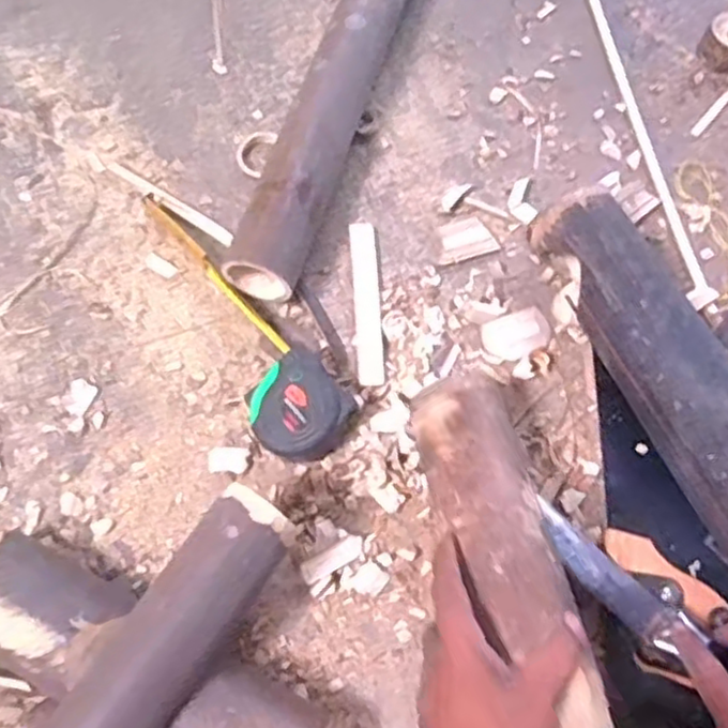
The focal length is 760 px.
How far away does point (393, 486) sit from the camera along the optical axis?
62.6cm

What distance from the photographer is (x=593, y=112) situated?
0.805m

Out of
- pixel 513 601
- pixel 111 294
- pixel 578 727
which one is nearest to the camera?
pixel 578 727

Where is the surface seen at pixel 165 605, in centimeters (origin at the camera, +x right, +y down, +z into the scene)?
(-12.7, 15.5, 48.5)

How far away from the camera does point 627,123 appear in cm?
80.1

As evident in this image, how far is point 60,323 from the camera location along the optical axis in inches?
26.09

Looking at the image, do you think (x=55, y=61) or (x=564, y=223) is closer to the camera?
(x=564, y=223)

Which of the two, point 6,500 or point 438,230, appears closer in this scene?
point 6,500

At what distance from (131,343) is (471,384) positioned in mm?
300

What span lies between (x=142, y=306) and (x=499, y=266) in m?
0.332

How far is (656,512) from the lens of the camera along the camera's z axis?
2.045 feet

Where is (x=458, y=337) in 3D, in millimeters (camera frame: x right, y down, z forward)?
(86, -24, 686)

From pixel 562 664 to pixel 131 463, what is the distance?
1.212ft

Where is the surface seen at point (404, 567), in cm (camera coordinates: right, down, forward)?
(3.2, 16.4, 60.8)

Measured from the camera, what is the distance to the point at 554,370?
686mm

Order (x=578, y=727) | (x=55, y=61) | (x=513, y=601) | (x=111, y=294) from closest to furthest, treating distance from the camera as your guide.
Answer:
(x=578, y=727), (x=513, y=601), (x=111, y=294), (x=55, y=61)

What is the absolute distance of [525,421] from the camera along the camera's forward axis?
660mm

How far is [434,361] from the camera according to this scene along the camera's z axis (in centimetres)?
67.3

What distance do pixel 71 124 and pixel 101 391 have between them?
0.283 m

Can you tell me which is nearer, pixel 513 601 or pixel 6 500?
pixel 513 601

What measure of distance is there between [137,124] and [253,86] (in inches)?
4.88

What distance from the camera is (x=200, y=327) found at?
2.219 feet

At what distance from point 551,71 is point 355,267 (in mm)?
330
